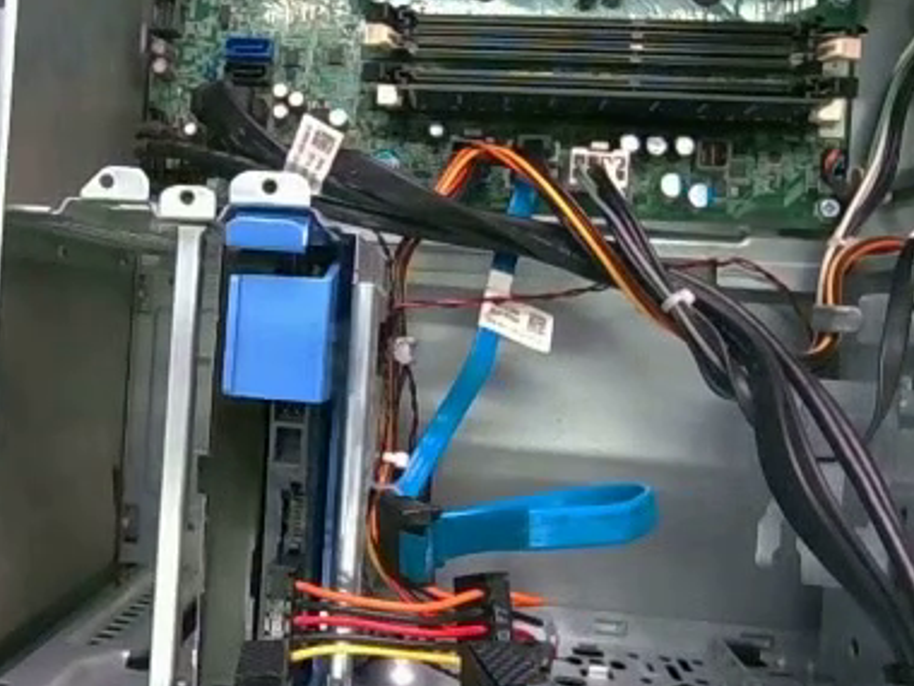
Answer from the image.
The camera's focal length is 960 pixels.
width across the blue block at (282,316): 2.3 cm.
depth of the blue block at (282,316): 20.4 cm.
